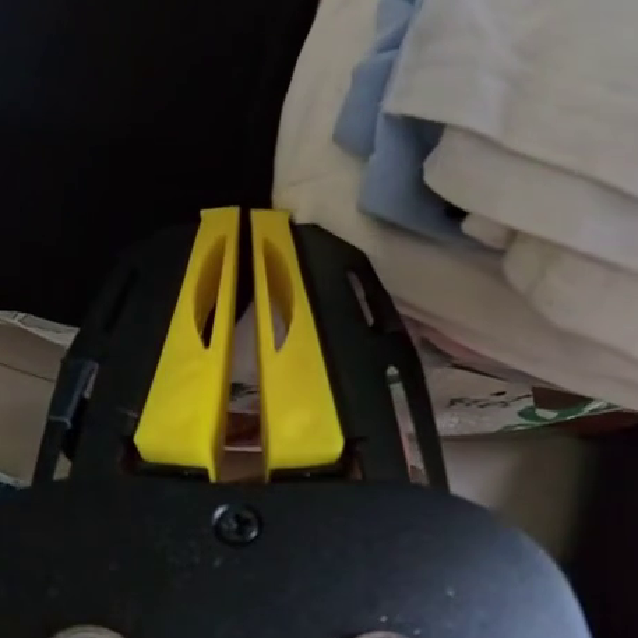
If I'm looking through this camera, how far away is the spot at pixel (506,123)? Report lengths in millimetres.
Somewhere near 85 millimetres.
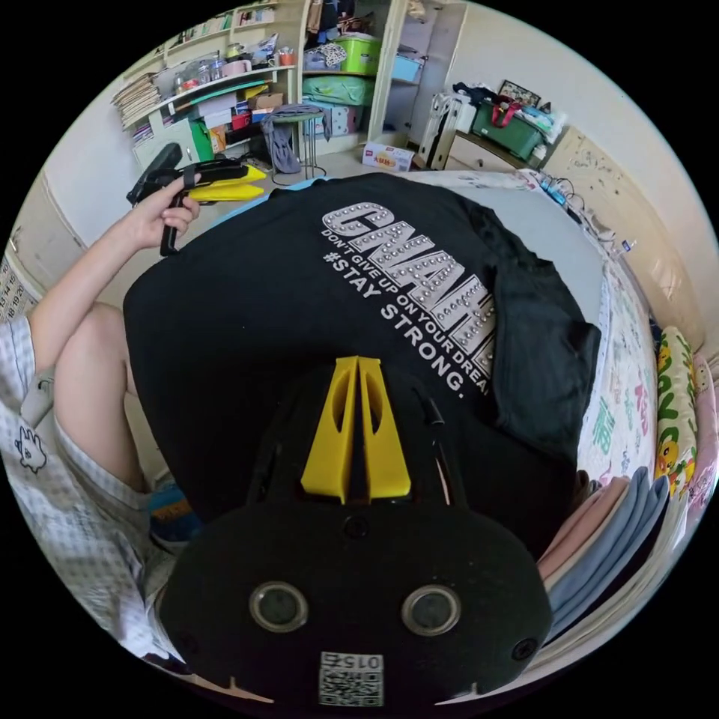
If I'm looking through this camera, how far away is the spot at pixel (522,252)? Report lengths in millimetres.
Somewhere near 314 millimetres.
